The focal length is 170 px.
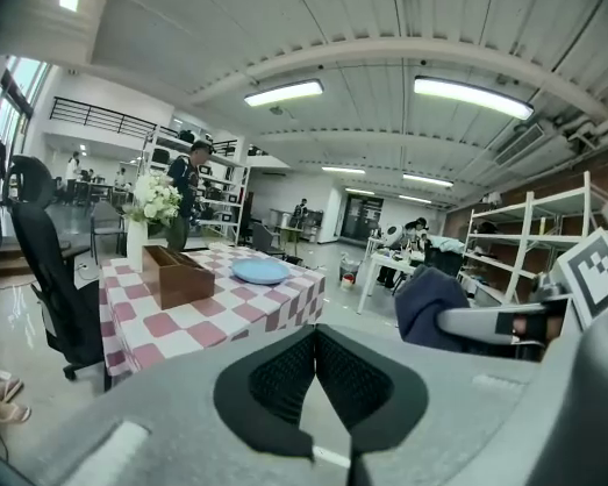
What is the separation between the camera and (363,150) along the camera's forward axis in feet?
12.211

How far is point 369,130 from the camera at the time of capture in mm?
2843

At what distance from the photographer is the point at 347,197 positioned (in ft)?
18.175

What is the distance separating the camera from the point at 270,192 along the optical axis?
5.882 m

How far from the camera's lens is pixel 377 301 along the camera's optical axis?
253.3cm

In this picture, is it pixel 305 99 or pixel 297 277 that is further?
pixel 305 99

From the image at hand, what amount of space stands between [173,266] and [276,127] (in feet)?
13.349

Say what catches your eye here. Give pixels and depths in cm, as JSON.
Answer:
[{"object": "plate", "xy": [262, 273], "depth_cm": 74.8}, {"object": "cloth", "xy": [431, 304], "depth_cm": 15.4}]

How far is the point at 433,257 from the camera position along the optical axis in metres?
1.916

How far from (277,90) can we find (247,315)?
243.0 centimetres

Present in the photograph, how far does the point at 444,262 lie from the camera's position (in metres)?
1.845

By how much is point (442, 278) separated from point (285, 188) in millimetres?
5898

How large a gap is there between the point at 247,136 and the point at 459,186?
5.816 metres

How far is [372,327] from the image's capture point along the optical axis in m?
1.861

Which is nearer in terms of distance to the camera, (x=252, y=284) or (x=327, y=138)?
(x=252, y=284)

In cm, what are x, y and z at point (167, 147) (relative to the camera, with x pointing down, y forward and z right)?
(-154.8, 228.4, -225.1)

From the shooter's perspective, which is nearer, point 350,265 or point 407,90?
point 407,90

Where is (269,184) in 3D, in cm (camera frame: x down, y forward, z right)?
(-203.3, 589.4, -122.3)
